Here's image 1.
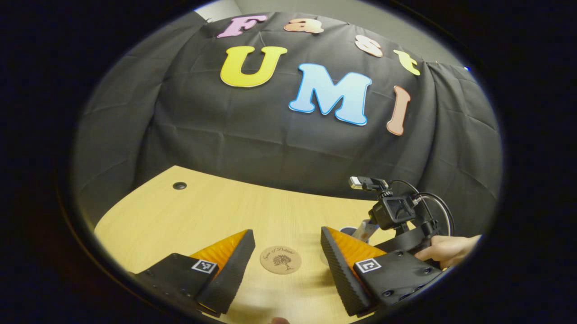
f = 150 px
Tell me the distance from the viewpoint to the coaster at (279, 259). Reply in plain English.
It's 30.4 centimetres away.
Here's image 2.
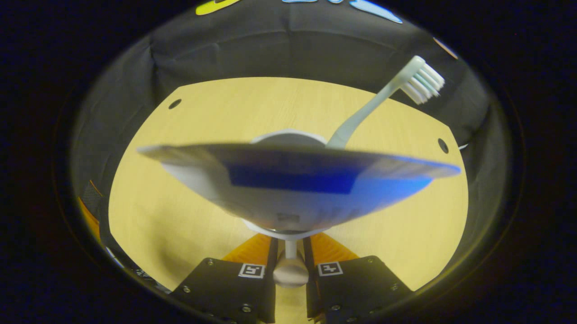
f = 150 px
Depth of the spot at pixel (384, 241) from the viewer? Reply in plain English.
Somewhere near 15.6 centimetres.
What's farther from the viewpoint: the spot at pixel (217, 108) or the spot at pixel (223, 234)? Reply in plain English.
I think the spot at pixel (217, 108).
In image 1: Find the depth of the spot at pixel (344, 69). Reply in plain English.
60.6 centimetres.
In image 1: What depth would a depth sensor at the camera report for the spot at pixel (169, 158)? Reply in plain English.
Its depth is about 74.6 centimetres.
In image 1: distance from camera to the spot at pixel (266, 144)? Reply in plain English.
76.4 centimetres or so.
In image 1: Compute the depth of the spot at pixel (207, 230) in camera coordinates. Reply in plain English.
The spot at pixel (207, 230) sits about 33.7 centimetres away.
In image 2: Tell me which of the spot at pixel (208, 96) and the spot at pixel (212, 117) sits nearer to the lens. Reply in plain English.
The spot at pixel (212, 117) is the nearer one.
